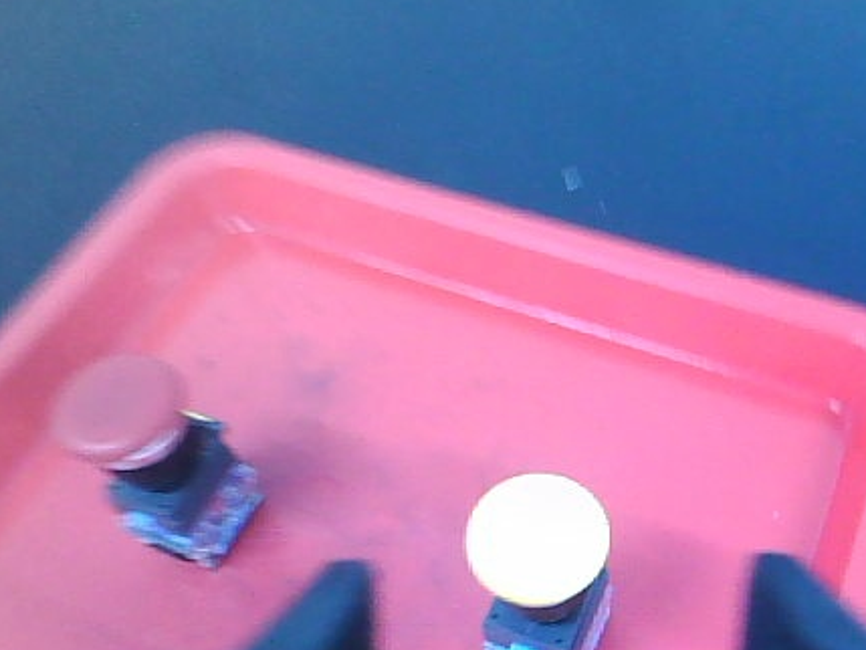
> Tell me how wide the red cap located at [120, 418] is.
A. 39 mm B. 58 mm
A
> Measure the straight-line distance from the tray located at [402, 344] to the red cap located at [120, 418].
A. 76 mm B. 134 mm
B
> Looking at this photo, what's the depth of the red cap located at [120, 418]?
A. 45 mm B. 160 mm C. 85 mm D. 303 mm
D
